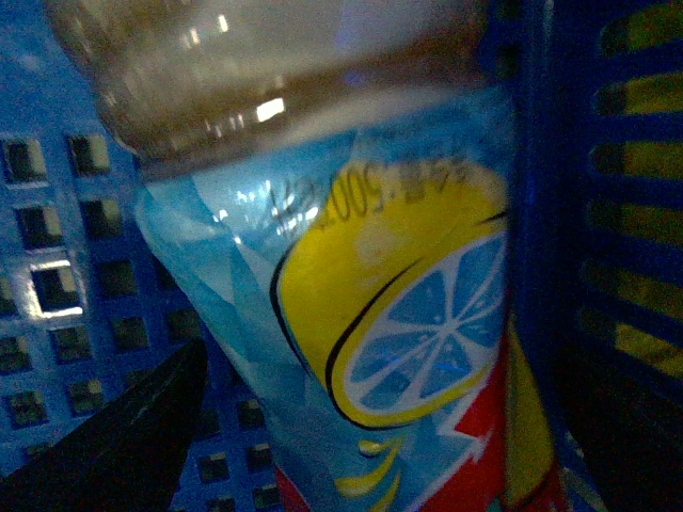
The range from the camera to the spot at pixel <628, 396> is 7.8 cm.
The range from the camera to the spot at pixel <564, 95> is 11.1 cm.
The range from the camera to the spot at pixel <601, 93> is 10.4 cm.
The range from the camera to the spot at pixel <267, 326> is 6.0 cm.
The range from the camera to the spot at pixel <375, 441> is 6.6 cm.
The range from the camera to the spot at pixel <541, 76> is 11.2 cm.
